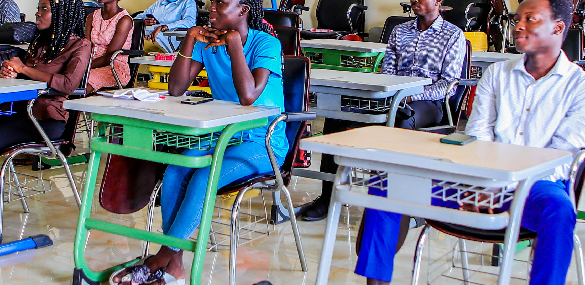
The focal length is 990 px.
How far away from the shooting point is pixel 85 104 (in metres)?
3.38

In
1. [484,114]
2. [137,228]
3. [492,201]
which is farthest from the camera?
[137,228]

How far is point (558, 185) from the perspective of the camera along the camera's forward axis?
9.59 ft

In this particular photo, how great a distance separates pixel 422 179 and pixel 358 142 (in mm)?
221

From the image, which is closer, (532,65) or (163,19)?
(532,65)

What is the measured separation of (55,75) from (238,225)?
106 centimetres

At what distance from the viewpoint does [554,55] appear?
323 centimetres

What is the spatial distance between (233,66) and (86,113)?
1453 millimetres

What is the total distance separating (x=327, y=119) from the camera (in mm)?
5027

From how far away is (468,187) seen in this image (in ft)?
9.34

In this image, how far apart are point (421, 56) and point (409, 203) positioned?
8.70 feet

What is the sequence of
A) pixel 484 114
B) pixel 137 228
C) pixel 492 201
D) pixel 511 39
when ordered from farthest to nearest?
pixel 511 39 → pixel 137 228 → pixel 484 114 → pixel 492 201

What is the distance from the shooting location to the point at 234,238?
343 centimetres

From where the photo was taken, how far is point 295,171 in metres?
4.17

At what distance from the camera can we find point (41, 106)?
13.6ft

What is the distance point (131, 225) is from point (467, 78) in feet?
6.39

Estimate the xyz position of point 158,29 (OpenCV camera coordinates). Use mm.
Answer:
(-1044, -877, 7661)

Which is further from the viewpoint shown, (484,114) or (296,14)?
(296,14)

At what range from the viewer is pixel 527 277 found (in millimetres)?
3793

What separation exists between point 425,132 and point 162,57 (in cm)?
328

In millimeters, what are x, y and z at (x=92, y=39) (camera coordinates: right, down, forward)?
(-1184, -605, 5799)

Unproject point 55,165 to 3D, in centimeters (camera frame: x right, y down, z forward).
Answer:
(-141, 14, 585)
